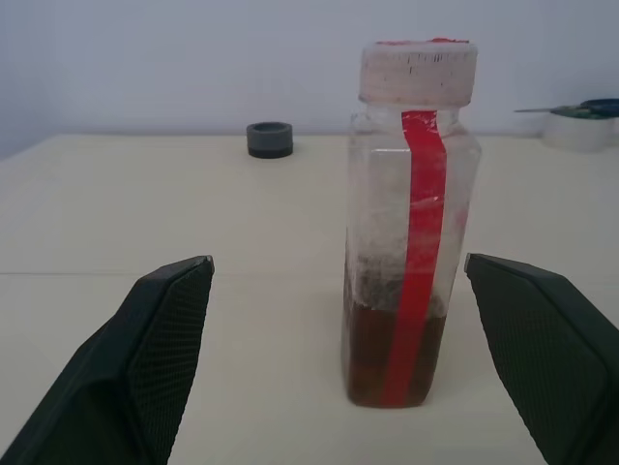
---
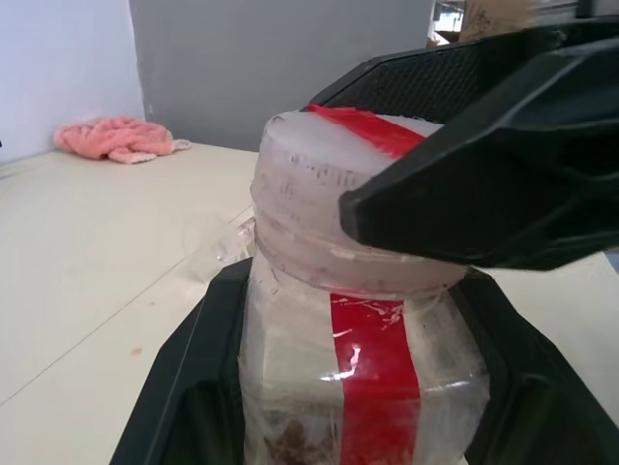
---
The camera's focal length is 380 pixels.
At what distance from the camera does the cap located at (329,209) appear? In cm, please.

Looks like 5.7 cm.

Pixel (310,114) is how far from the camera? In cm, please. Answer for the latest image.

Maybe 7.0 cm.

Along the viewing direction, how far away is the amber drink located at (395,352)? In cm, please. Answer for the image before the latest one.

16.6 cm from the camera.

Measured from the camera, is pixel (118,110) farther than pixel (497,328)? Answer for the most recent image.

yep

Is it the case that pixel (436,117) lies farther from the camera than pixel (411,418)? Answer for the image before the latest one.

nope

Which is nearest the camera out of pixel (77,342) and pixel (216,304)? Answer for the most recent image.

Pixel (216,304), by the look of it.

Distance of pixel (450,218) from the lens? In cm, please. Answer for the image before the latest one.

Looks like 13.7 cm.

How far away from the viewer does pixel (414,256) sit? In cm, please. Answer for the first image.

14.4 cm.

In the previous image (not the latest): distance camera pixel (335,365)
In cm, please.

Roughly 20.7 cm.

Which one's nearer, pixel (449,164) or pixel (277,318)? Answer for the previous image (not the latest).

Pixel (449,164) sits closer.

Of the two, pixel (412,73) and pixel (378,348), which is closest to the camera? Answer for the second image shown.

Going with pixel (378,348).

